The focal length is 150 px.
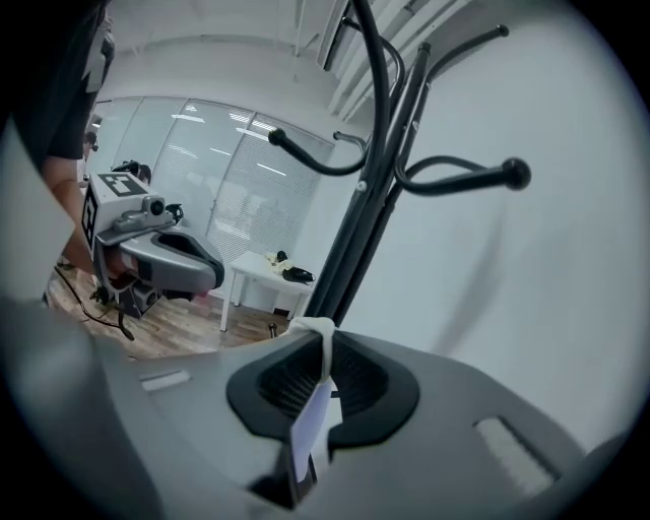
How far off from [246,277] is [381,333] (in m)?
1.81

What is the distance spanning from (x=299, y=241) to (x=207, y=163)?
148.7 cm

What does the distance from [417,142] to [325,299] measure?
0.96m

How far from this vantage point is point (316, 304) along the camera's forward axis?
175mm

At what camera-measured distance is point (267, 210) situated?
166.9cm

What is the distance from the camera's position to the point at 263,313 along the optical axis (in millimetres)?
1962

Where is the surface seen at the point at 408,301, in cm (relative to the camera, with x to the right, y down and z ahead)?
(28.3, 15.6, 48.0)

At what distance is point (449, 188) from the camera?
0.294 ft

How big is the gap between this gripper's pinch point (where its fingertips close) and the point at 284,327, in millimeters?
2000

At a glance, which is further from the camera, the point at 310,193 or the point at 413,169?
the point at 310,193

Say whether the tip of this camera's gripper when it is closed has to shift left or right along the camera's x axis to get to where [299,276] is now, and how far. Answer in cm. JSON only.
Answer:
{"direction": "left", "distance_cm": 25.4}

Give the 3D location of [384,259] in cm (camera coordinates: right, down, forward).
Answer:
(26.5, 1.7, 67.5)

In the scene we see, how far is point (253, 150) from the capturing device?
1.47 metres

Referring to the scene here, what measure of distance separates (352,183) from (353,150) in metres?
0.61

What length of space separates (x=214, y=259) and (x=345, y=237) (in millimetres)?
131

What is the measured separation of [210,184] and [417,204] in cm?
205.5

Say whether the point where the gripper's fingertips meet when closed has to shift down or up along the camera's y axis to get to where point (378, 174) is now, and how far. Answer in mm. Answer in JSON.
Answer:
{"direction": "up", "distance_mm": 136}

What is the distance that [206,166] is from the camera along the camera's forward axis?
1397 millimetres

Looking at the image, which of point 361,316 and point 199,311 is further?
point 199,311

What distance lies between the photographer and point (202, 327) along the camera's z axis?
1.24 m

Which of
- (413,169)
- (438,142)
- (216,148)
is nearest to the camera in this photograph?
(413,169)

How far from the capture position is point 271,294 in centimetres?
196.7

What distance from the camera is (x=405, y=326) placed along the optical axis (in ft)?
1.48

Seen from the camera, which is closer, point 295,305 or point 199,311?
point 199,311

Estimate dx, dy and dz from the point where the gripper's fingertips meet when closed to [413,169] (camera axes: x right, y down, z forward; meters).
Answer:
(0.113, -0.158, 0.050)

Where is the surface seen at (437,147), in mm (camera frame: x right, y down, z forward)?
(498, -486, 515)

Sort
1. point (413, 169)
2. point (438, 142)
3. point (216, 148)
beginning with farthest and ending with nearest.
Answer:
point (216, 148) → point (438, 142) → point (413, 169)
